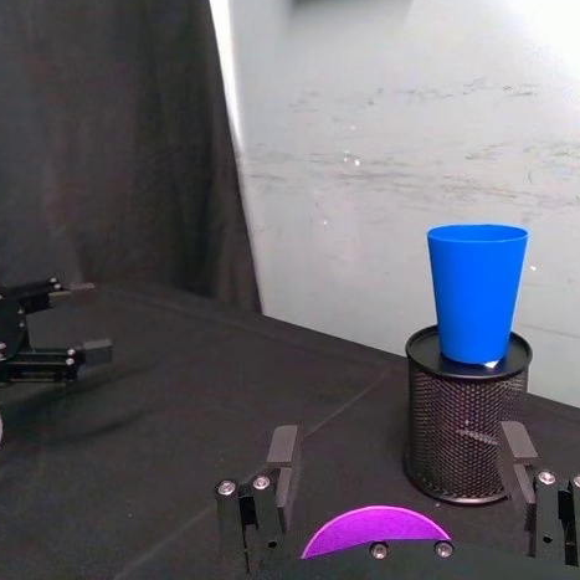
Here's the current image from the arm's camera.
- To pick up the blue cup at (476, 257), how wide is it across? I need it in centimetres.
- 5.0 cm
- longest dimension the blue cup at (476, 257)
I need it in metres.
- 0.094 m
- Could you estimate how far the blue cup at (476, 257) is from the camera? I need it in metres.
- 0.285 m
